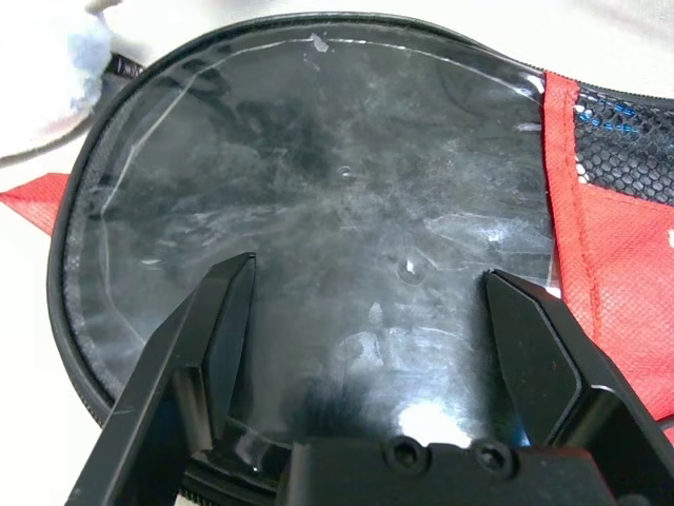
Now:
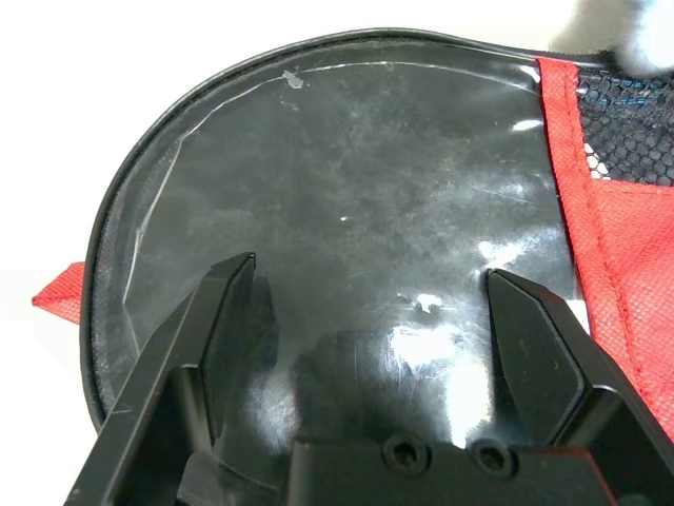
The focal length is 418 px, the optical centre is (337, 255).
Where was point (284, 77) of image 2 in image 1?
[311, 39]
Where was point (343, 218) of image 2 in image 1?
[345, 174]
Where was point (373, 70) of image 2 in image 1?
[393, 52]
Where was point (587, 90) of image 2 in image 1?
[583, 107]
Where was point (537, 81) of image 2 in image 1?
[540, 91]
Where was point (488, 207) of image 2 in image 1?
[482, 189]
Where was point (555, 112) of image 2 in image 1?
[553, 120]
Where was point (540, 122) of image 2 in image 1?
[538, 127]
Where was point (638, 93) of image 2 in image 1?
[627, 119]
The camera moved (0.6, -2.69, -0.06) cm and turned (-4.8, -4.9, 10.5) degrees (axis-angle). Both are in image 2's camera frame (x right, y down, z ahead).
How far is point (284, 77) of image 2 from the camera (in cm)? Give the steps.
In image 1: (311, 39)
Lens distortion: small
Corrected for the turn = (311, 39) rotated by (4.8, 4.9, -10.5) degrees = (302, 0)
Disparity in y = 0 − 77 = -77 px
Pixels from centre = 0 − 255 = -255 px
Depth = (focal length × move down − pixels from centre × move ahead) ÷ disparity = (418 × (-2.69) − (-255) × (-0.06)) ÷ (-77) = (-1124.42 − 15.3) ÷ (-77) = -1139.72 ÷ (-77) = 14.8 cm
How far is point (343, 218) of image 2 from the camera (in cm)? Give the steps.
In image 1: (345, 174)
Lens distortion: small
Corrected for the turn = (345, 174) rotated by (4.8, 4.9, -10.5) degrees = (363, 133)
Disparity in y = 133 − 218 = -85 px
Pixels from centre = 133 − 255 = -122 px
Depth = (focal length × move down − pixels from centre × move ahead) ÷ disparity = (418 × (-2.69) − (-122) × (-0.06)) ÷ (-85) = (-1124.42 − 7.32) ÷ (-85) = -1131.74 ÷ (-85) = 13.3 cm
